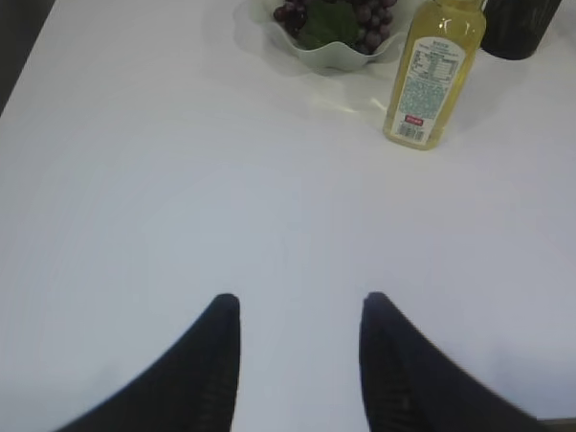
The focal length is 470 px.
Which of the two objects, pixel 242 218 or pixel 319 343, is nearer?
pixel 319 343

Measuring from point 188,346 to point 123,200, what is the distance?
1.208 ft

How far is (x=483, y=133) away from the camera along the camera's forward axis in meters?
0.506

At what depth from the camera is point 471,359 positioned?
360 millimetres

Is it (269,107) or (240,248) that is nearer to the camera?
(240,248)

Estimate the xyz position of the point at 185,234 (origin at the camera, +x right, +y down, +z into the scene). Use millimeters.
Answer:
(-90, 16, 415)

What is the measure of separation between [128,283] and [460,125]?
37.3 centimetres

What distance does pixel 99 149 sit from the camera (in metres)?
0.468

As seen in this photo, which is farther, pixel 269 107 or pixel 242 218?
pixel 269 107

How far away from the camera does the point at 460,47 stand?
38.7 centimetres

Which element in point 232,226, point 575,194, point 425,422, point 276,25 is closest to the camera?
point 425,422

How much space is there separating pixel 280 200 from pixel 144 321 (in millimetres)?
158

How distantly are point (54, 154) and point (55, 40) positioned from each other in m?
0.191

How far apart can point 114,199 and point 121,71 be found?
18.8cm

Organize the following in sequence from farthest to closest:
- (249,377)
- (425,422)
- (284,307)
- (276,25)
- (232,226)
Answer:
(276,25) → (232,226) → (284,307) → (249,377) → (425,422)

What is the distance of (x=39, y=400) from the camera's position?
0.331 meters

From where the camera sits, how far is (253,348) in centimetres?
35.8

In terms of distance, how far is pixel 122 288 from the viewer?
0.382 meters

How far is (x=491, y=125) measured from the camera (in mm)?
513

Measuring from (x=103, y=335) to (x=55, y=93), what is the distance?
11.55 inches

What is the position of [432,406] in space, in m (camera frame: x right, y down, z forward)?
(0.022, 0.028, 0.072)

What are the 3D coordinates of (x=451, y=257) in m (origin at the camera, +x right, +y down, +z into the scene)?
(0.142, 0.036, 0.412)

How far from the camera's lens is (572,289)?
0.399m
